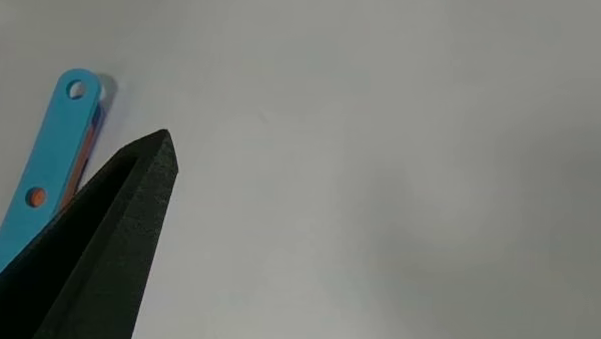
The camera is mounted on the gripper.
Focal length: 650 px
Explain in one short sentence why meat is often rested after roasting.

Resting helps the meat keep more of its juices when it is sliced.

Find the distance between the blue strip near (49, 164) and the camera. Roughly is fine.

29 centimetres

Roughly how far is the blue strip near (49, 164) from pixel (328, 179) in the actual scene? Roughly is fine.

12 centimetres

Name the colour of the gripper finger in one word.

Black

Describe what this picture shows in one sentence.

A dark, pointed gripper finger is at the lower left in front of a blue strip with round holes, with an orange-brown piece beside it, over a mostly bare pale surface.

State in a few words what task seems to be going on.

Possibly handling flat strips with holes

